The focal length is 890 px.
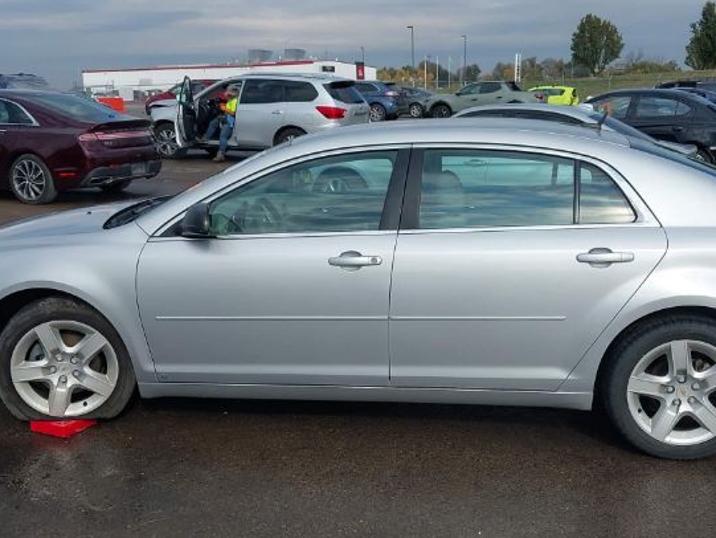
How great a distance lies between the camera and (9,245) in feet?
15.7

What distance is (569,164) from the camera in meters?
4.24

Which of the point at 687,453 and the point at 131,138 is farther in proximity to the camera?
the point at 131,138

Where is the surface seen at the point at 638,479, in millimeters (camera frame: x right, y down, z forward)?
(1298, 970, 4028)

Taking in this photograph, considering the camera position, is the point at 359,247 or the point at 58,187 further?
the point at 58,187

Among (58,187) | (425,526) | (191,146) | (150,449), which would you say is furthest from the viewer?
(191,146)

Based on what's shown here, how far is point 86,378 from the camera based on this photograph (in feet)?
15.4

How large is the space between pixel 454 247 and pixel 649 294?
91cm

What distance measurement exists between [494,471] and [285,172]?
5.86ft

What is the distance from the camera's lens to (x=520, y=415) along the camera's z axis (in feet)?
15.9

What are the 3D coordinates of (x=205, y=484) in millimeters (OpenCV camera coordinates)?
(-701, 993, 4098)

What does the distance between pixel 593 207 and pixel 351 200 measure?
117cm

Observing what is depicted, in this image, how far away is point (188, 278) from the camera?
441 centimetres

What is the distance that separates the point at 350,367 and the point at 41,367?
1654mm

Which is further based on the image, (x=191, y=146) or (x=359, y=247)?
(x=191, y=146)

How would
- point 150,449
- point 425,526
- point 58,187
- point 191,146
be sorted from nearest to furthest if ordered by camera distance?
point 425,526, point 150,449, point 58,187, point 191,146

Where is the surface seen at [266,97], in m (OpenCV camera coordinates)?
(-1.75, -3.29, 17.38)

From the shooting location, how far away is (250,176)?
4503mm

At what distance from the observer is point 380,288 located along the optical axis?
4190 mm

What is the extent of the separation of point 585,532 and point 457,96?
2978 centimetres

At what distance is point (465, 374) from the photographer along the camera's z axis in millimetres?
4226

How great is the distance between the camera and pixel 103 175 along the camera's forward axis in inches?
490

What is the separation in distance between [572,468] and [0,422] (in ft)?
10.1
